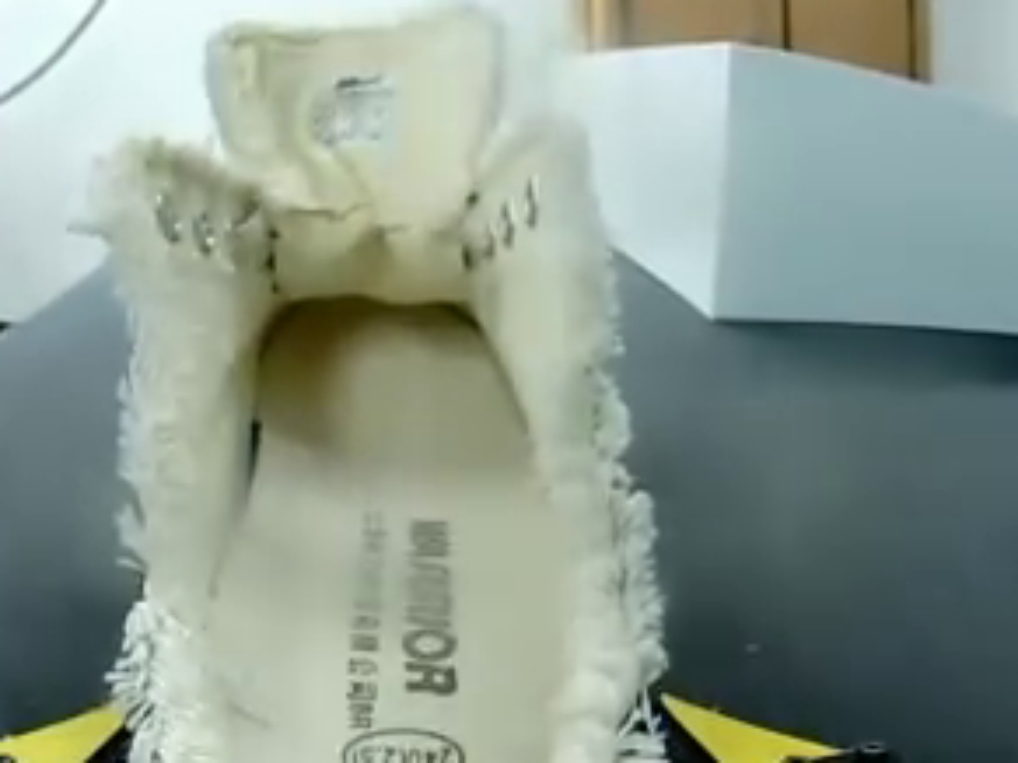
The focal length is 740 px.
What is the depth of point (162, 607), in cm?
9.5
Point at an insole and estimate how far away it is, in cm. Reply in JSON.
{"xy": [390, 586], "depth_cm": 13.2}
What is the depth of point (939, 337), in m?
0.34
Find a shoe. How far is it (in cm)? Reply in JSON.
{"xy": [397, 761], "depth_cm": 10.0}
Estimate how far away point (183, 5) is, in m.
1.29
